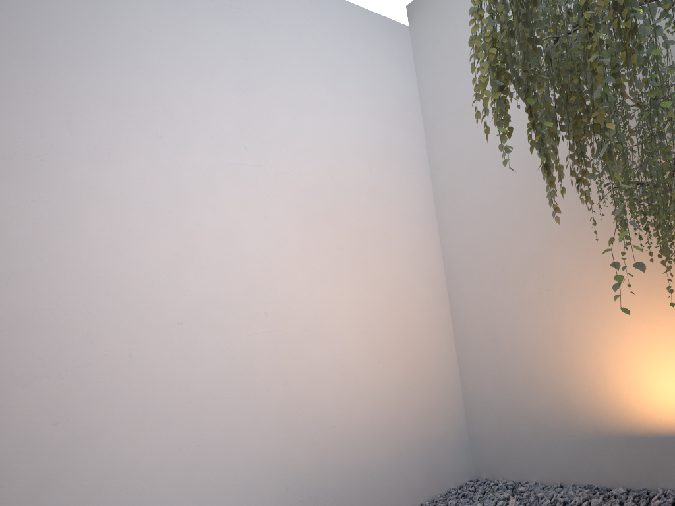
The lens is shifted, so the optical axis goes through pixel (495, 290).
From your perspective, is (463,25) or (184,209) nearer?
(184,209)

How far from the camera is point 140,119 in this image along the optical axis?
252cm

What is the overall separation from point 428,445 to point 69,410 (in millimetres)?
1898

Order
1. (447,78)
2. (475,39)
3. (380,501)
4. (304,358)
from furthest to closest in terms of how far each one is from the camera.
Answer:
(447,78), (380,501), (304,358), (475,39)

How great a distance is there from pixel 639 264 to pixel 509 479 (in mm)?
2658

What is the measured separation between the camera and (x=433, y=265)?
3.78 m

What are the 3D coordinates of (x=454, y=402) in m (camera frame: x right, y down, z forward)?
(-0.25, 0.76, 3.73)

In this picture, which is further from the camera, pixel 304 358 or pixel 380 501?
pixel 380 501

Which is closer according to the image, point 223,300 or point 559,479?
point 223,300

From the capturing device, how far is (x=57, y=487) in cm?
209

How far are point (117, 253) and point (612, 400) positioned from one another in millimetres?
2505

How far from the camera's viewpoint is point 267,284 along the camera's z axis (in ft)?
9.37

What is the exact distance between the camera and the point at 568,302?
322cm

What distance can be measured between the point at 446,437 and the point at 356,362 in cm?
85

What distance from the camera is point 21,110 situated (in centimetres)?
219

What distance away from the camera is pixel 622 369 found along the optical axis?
302 cm

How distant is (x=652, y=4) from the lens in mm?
1374

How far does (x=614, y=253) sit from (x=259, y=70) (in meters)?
2.19

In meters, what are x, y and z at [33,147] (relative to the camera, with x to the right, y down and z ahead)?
(-1.84, -0.57, 2.20)

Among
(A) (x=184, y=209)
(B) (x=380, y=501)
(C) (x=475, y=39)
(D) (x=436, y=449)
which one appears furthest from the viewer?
(D) (x=436, y=449)

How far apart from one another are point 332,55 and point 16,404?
2.44 m

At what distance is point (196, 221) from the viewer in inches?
104

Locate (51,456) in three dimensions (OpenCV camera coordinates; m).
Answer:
(-1.66, 0.63, 2.09)
